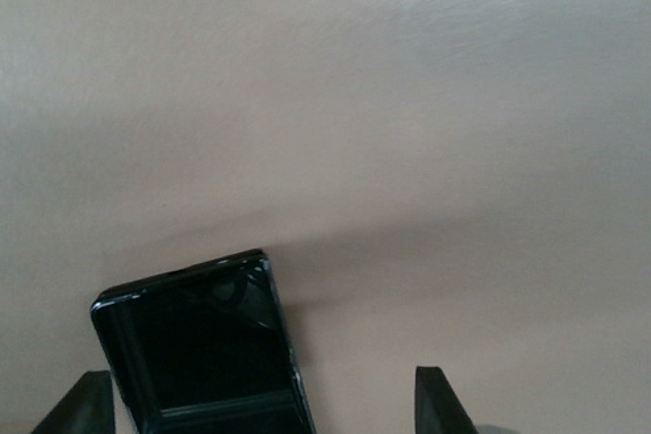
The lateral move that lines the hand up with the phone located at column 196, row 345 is 3.1 centimeters to the left.
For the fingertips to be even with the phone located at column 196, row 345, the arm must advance 3.9 centimeters.
